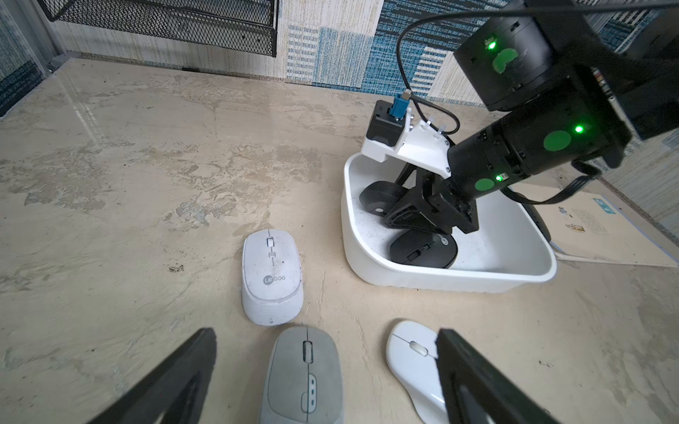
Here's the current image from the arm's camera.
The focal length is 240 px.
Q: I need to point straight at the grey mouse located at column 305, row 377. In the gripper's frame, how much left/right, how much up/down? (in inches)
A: Move the gripper 0.7 in left and 3.9 in down.
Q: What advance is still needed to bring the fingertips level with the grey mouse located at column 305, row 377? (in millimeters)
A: Still 41 mm.
